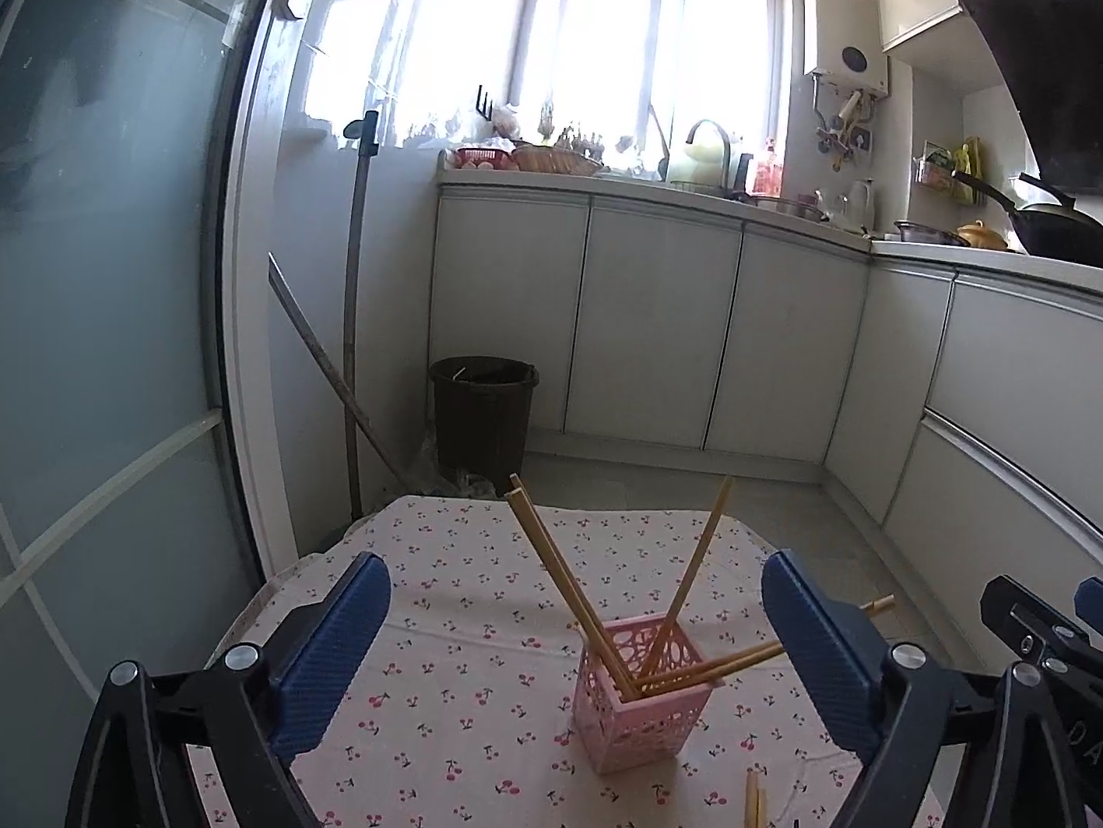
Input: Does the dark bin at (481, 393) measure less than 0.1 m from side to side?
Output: Nope.
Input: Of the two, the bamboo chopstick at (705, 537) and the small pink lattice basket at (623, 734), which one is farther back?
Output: bamboo chopstick
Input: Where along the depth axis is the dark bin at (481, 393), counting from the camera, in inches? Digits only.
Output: 40.0
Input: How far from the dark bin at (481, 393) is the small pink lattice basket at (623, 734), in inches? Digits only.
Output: 32.8
